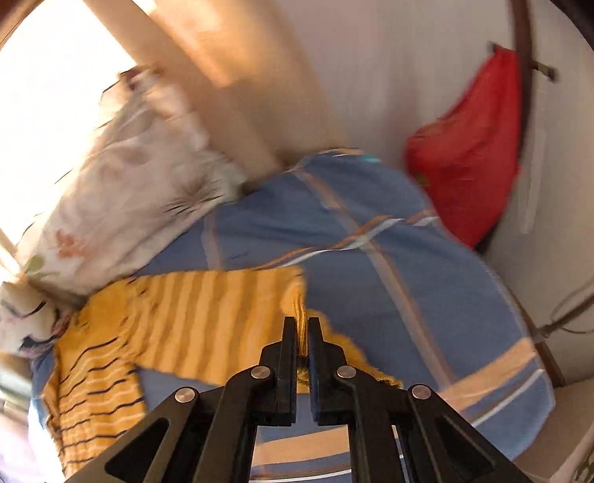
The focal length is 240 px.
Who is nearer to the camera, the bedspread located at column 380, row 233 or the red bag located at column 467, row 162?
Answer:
bedspread
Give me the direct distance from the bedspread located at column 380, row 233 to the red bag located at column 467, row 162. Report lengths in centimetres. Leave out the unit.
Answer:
24.6
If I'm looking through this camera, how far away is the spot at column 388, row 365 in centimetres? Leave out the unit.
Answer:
18.0
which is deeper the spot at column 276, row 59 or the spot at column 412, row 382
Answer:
spot at column 276, row 59
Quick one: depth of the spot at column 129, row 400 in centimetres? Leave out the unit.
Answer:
22.6
